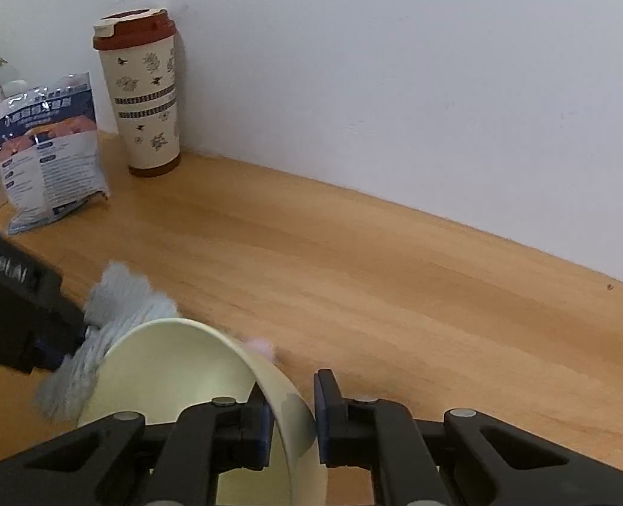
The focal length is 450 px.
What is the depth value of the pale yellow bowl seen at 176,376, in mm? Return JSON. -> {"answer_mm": 159}
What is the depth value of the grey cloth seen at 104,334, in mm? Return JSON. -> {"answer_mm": 174}
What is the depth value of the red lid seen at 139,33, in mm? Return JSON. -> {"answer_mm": 369}
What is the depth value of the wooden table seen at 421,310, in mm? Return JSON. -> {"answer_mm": 332}
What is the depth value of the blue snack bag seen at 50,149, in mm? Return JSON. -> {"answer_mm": 397}
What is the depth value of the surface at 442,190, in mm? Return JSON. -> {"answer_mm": 401}
